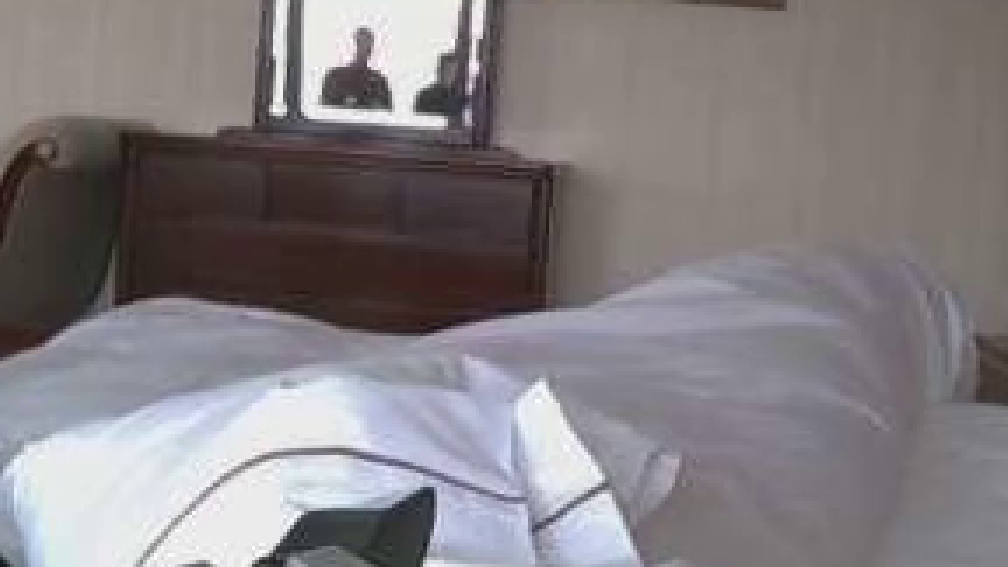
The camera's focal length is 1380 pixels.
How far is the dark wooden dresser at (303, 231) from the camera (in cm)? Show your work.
Actual size ≈ 113.3 cm
Opposite edges: (124, 220), (547, 246)
Size in pixels = √((547 - 124)² + (246 - 220)²) = 424 px
Distance = focal length · actual size / size in pixels = 1380 · 113.3 / 424 = 368.8 cm
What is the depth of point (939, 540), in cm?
144.3
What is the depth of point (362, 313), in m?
3.699
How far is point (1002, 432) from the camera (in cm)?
205.0
